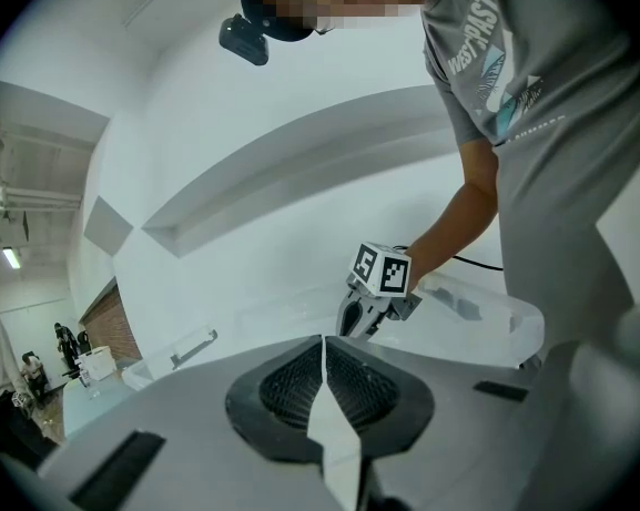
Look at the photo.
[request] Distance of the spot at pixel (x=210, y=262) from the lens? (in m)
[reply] Approx. 0.61 meters
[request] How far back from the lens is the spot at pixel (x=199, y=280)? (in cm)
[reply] Approx. 63 centimeters
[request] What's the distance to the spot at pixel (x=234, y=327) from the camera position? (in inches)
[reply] Approx. 23 inches
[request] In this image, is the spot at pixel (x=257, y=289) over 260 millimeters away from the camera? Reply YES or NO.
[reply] YES
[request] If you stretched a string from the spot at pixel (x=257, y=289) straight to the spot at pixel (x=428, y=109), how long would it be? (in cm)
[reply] Approx. 82 centimeters
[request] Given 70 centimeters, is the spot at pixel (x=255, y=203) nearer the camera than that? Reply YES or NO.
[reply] YES
